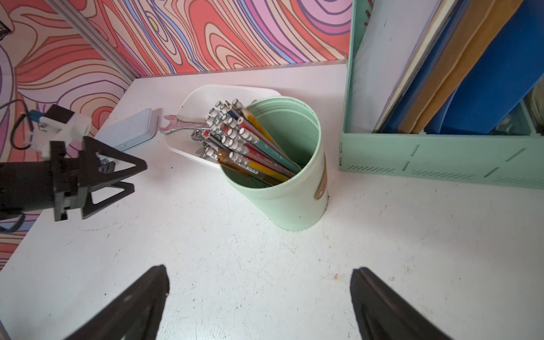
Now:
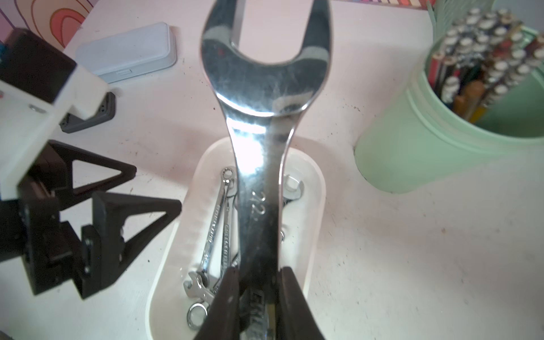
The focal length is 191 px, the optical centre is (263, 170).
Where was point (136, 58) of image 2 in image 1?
[127, 136]
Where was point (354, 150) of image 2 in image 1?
hidden
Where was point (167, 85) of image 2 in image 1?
[146, 152]
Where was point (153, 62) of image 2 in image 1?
[138, 137]
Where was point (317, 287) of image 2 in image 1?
[214, 327]
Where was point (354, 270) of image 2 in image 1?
[247, 313]
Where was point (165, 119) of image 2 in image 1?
[139, 179]
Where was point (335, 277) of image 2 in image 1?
[230, 319]
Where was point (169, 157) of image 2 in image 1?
[135, 208]
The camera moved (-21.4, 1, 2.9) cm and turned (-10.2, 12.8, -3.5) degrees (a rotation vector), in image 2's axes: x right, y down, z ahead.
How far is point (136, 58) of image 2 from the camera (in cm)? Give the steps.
In image 1: (127, 136)
Lens distortion: small, but non-square pixels can throw off triangulation
Depth ≈ 36.7 cm
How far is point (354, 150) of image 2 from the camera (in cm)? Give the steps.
In image 1: hidden, so can't triangulate
Depth ≈ 29.9 cm
